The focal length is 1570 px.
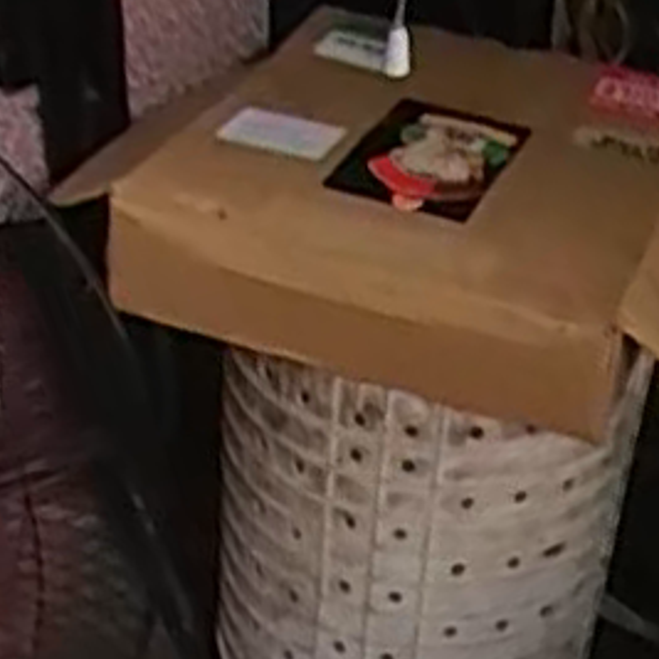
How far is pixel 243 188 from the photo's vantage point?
2.616ft

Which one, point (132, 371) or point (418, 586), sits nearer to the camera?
point (418, 586)

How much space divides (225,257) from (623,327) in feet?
0.655

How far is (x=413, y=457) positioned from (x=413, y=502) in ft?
0.101

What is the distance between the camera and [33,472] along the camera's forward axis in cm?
114.2

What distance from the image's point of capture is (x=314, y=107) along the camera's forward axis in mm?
870

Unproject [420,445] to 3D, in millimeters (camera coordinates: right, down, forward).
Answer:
(49, 62, 840)

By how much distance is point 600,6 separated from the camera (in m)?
0.957

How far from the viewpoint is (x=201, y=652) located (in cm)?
116.4

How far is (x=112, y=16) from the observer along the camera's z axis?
1000mm

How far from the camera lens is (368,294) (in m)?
0.756

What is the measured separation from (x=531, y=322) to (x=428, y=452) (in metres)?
0.139

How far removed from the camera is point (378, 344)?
0.779 m

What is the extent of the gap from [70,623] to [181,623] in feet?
0.287

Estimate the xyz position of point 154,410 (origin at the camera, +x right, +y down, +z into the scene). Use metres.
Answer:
(-0.121, 0.056, 1.108)

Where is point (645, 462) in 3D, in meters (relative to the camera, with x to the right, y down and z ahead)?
(0.211, 0.089, 1.040)

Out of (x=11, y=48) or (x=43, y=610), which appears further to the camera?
(x=43, y=610)

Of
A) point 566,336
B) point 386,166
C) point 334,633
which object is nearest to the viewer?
point 566,336

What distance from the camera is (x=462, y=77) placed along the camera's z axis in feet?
2.952

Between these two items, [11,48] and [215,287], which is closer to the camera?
[215,287]

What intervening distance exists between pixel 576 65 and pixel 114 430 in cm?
41.5

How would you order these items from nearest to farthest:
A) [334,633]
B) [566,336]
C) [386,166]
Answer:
[566,336], [386,166], [334,633]

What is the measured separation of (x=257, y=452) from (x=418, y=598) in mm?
124
